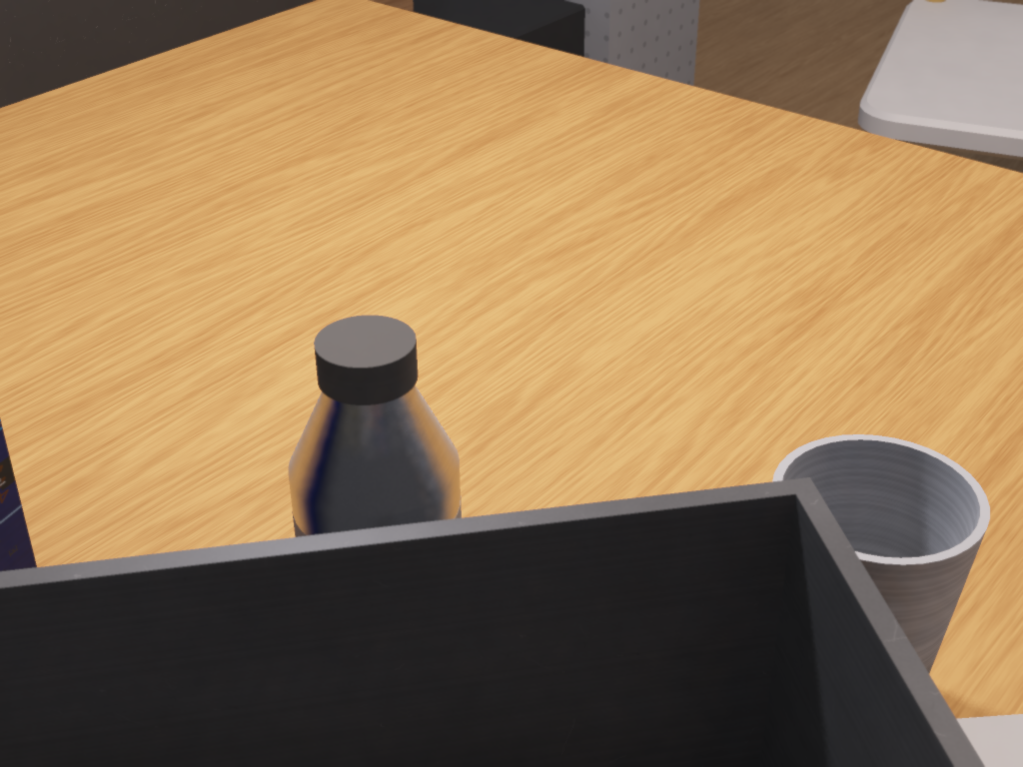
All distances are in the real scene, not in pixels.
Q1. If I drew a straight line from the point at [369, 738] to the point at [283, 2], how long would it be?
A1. Roughly 837mm

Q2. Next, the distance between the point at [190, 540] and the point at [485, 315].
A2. Roughly 215mm

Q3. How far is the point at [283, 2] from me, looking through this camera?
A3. Roughly 1124mm

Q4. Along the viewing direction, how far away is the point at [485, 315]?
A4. Roughly 713mm

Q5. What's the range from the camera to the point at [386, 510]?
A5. Roughly 410mm

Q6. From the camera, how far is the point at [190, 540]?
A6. Roughly 561mm

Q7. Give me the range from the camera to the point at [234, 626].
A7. Roughly 377mm

